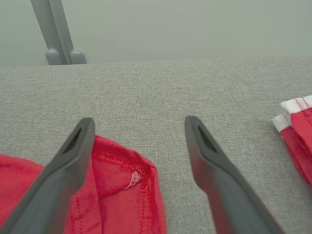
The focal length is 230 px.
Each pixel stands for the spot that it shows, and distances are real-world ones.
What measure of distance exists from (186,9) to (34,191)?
550mm

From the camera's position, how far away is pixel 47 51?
59.3 centimetres

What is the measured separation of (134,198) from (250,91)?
17.7cm

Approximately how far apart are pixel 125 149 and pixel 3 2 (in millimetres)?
573

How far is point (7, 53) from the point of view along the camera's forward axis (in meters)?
0.590

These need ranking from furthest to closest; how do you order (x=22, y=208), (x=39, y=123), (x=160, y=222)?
(x=39, y=123), (x=160, y=222), (x=22, y=208)

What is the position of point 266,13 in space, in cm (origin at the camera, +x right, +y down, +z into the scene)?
(26.0, -24.4, 54.8)

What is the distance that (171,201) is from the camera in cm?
16.3

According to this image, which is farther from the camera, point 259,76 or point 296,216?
point 259,76

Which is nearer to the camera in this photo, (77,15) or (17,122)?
(17,122)

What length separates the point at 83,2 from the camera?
502 millimetres

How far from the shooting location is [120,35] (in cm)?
56.7

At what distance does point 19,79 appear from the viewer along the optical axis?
280mm

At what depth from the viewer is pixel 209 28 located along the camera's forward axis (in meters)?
0.567

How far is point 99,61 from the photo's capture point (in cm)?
61.4

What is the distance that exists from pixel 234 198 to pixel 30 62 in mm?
692

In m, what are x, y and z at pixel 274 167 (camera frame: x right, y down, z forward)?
(0.092, 0.039, 0.188)

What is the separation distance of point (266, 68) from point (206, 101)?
0.394ft

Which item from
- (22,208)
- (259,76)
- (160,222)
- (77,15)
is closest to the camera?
(22,208)

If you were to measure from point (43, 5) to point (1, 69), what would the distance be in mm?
288

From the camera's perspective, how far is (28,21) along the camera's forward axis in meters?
0.534

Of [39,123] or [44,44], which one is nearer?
[39,123]

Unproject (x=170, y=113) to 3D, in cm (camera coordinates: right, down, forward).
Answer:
(1.4, -0.3, 22.7)
